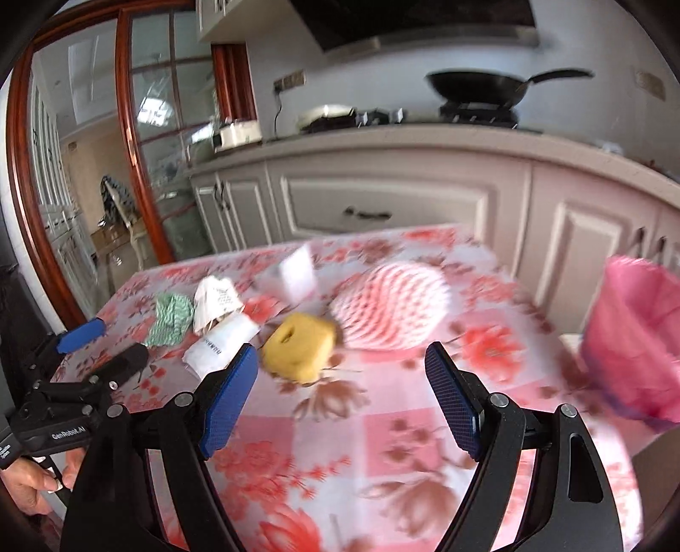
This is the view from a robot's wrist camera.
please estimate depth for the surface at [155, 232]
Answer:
roughly 120.8 cm
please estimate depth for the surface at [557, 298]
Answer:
roughly 41.3 cm
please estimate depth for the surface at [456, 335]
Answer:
roughly 25.3 cm
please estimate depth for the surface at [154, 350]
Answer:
roughly 28.3 cm
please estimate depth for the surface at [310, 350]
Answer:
roughly 22.5 cm
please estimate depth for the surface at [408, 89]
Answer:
roughly 84.1 cm
